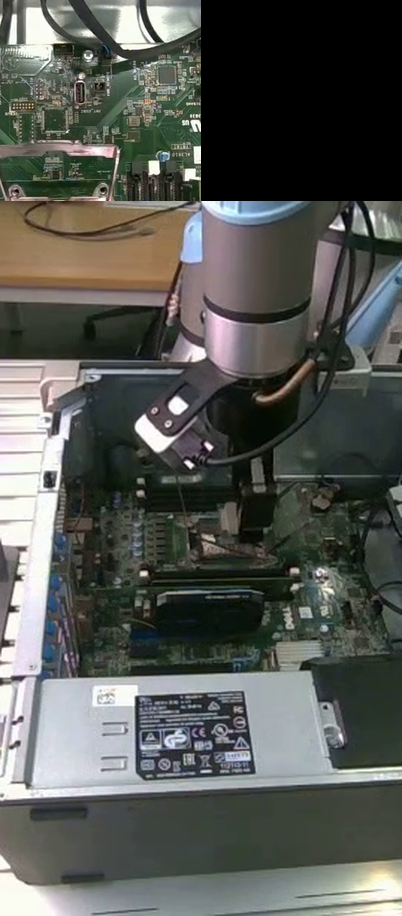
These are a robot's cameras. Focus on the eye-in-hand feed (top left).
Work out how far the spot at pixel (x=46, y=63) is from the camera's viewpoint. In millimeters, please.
Estimated at 217 millimeters.
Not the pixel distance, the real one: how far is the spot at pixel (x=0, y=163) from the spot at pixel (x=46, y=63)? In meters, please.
Best guess: 0.072 meters.
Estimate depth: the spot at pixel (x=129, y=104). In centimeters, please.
Estimated at 21.7 centimeters.
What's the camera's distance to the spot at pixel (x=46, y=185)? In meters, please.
Close to 0.203 meters.
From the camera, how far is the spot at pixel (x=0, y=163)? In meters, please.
It's about 0.202 meters away.
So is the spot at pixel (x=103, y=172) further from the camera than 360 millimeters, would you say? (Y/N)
N
